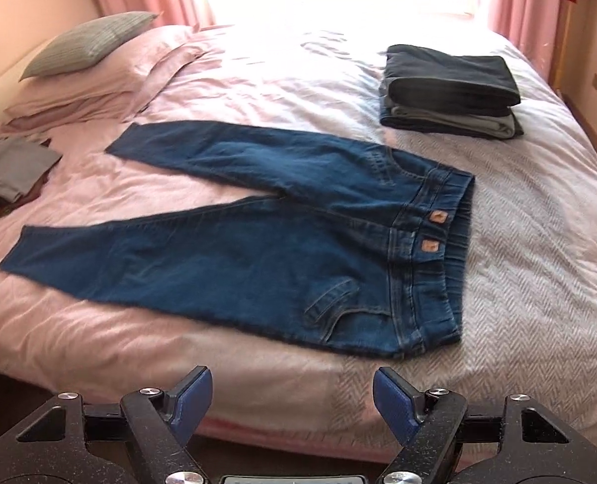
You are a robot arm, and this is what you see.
viewer distance to the spot at <354, 138> (millimeters)	794
farthest of the spot at <462, 97> and the spot at <287, 345>	spot at <462, 97>
farthest of the spot at <103, 360> and the spot at <173, 254>	spot at <173, 254>
the spot at <253, 34> vs the spot at <347, 161> depth delta (millimeters)	621
Distance (the spot at <253, 34>, the spot at <173, 254>) (millimeters)	1134
